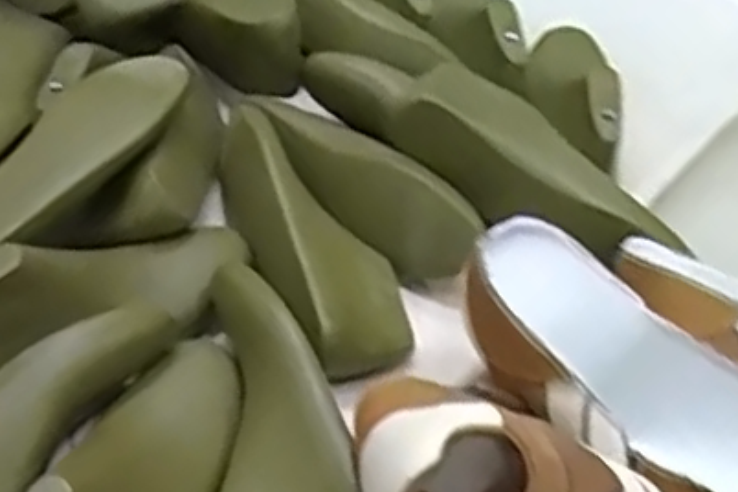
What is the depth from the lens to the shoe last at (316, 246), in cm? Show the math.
Opposite edges: (232, 107), (400, 365)
Real size across the view ≈ 23.8 cm
Size in the image = sqrt((400 - 232)^2 + (365 - 107)^2) = 308 px
Focal length ≈ 1040 px
Depth = focal length * real size / size in the image = 1040 * 23.8 / 308 = 80.4 cm
